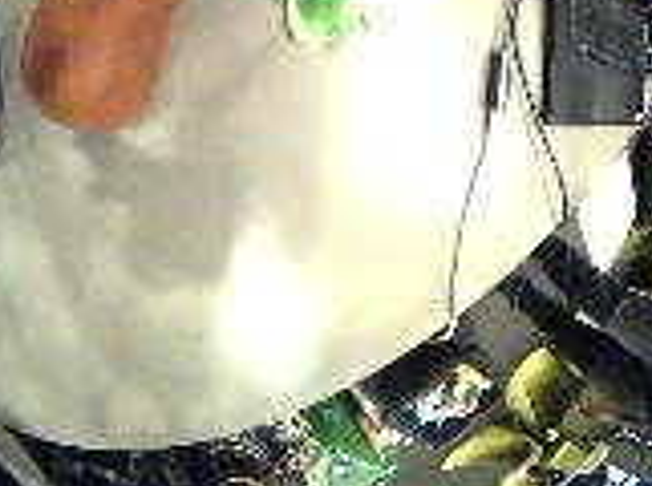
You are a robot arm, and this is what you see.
Measured from the camera, the closer of point (633, 34) and point (269, 103) is point (269, 103).
Point (224, 224) appears at a camera distance of 23.1 cm.
Measured from the camera, the farther of point (289, 289) and point (240, 164) is point (289, 289).
From the lens, point (581, 14) is about 21.3 cm away.
The 3D distance between point (269, 103) and point (390, 212) comes to 13.6 cm.
The z-distance from the camera to point (390, 212) is 26.5 cm.
